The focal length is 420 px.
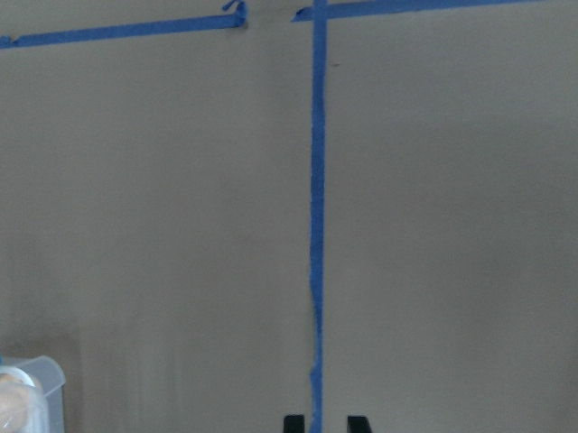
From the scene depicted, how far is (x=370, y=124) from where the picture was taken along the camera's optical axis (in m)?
0.29

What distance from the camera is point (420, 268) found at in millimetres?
282

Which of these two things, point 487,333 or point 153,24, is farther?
point 153,24

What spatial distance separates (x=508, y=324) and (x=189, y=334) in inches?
8.91

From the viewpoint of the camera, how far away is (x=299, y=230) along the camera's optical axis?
0.30m

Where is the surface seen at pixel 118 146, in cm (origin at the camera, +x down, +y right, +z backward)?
(-5.5, -13.6, -33.1)

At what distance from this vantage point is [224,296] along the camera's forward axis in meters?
0.31

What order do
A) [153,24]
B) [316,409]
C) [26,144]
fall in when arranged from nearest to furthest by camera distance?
[316,409] → [153,24] → [26,144]

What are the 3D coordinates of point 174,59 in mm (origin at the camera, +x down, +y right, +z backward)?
(-119, -88, -319)

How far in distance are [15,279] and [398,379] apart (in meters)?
0.32

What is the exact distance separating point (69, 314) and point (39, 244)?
65 millimetres

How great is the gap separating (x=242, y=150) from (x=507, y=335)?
22.0 cm

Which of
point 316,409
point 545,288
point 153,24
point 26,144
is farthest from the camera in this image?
point 26,144

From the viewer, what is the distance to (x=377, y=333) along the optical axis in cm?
28.9

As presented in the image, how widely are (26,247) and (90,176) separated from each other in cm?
8.7

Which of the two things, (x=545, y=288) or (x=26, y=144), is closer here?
(x=545, y=288)

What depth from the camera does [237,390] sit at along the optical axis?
31.3cm

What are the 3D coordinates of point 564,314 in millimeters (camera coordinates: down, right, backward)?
(63, 174, -263)

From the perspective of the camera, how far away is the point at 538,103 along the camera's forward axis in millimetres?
264

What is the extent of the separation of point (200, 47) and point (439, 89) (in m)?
0.17

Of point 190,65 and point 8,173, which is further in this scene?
point 8,173

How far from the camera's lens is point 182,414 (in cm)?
32.4

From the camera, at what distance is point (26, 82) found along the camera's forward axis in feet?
1.15
